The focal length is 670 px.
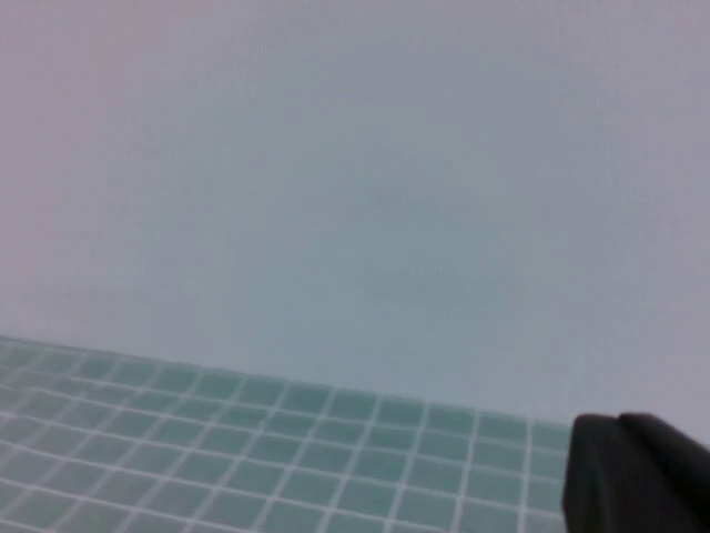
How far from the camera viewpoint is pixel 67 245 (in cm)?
64.2

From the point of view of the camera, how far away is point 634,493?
0.279 feet

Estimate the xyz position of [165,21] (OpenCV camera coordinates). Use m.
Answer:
(-0.143, -0.200, 0.535)

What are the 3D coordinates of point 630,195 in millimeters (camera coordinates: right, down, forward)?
(202, -56, 480)

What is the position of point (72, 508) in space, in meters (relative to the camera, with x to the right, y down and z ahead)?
(-0.199, 0.171, 0.493)

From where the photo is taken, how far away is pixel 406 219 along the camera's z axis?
1.754 feet

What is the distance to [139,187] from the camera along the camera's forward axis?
0.60 metres

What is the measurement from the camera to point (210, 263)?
23.83 inches

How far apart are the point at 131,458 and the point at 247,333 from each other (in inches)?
5.76

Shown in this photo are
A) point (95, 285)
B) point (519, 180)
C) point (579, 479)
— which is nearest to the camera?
point (579, 479)

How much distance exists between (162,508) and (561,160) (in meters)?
0.38

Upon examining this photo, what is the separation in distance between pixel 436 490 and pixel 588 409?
0.15 m

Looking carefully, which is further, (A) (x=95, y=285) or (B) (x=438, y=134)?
(A) (x=95, y=285)

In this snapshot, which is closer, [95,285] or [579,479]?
[579,479]

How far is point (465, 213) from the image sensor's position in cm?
51.9

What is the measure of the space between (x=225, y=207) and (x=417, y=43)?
0.21 meters

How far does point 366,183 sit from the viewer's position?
534 mm

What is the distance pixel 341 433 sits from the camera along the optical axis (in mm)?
561

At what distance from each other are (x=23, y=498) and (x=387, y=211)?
350 millimetres

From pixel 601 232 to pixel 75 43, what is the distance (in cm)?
44.8

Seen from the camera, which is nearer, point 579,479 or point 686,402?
point 579,479

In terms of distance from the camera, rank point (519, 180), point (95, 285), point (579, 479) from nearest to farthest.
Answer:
point (579, 479) < point (519, 180) < point (95, 285)

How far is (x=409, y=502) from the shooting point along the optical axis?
49.2 cm
